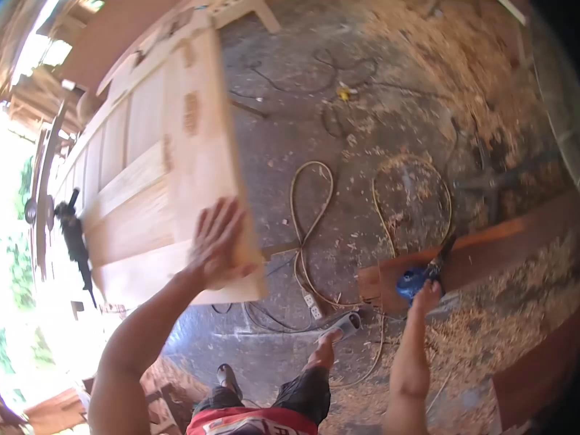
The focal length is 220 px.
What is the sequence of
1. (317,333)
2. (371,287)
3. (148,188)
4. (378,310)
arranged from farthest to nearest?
(317,333) > (378,310) > (371,287) > (148,188)

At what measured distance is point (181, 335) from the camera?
151.6 centimetres

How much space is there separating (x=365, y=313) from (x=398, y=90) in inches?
51.62

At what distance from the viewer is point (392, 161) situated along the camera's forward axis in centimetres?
109.9

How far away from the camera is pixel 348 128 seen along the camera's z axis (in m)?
1.191

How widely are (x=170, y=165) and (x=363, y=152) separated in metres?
1.014

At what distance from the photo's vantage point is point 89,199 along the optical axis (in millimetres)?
638

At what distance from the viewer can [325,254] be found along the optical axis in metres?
1.201

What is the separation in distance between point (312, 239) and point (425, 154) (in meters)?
0.802

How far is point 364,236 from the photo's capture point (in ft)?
3.724

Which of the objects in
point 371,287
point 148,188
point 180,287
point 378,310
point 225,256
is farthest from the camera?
point 378,310

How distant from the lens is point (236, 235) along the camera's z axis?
1.233 ft

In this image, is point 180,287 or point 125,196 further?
point 125,196

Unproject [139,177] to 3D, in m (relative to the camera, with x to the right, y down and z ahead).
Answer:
(-0.397, -0.111, 0.488)

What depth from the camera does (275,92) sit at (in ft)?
4.467

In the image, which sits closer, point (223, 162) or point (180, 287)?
point (180, 287)

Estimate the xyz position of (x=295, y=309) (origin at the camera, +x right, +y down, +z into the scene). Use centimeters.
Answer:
(4.1, 53.6, 122.5)

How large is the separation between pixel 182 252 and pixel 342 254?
90.7 cm

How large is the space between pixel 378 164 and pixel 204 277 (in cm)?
108.2

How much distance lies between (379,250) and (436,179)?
0.506 m

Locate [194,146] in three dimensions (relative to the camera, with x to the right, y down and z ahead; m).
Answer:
(-0.200, -0.154, 0.425)

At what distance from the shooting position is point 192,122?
0.436 metres

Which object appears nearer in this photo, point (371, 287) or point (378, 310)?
point (371, 287)
